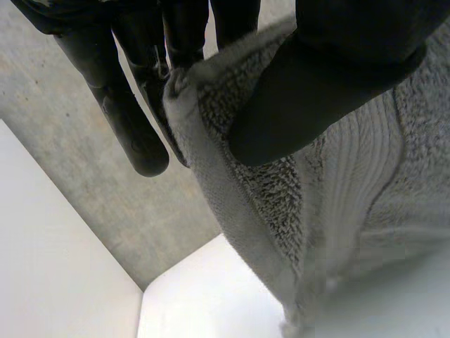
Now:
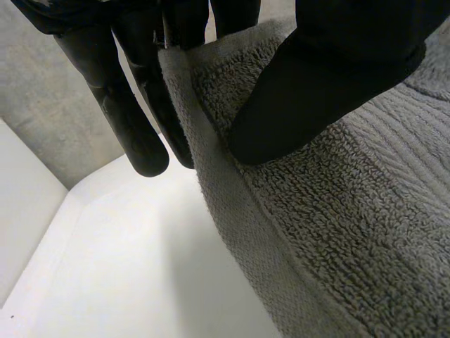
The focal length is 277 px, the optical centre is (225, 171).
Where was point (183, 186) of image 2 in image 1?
[232, 295]
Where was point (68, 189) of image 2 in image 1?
[143, 290]
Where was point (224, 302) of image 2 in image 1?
out of view
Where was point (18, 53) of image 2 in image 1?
[117, 203]
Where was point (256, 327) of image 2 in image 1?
out of view
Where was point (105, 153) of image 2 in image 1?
[168, 261]
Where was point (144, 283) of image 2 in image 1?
out of view
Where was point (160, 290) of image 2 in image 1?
out of view
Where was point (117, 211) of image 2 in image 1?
[190, 312]
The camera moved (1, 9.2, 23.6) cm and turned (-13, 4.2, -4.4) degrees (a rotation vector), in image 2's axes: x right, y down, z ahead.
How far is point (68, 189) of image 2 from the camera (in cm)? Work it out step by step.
Match in image 1: (143, 290)
Lens distortion: small
With the camera's turn undone = (143, 290) rotated by (13, -4.2, 4.4) degrees = (120, 216)
Disparity in x = 120 - 68 = 52 px
Pixels from centre = 120 - 225 = -105 px
Depth = (focal length * move right - pixels from centre * move ahead) / disparity = (277 * 1 - (-105) * 23.6) / 52 = (277 - (-2478)) / 52 = 2755 / 52 = 53.0 cm
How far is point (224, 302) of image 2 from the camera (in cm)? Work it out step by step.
Match in image 1: out of view, so can't triangulate
Depth: about 16.2 cm
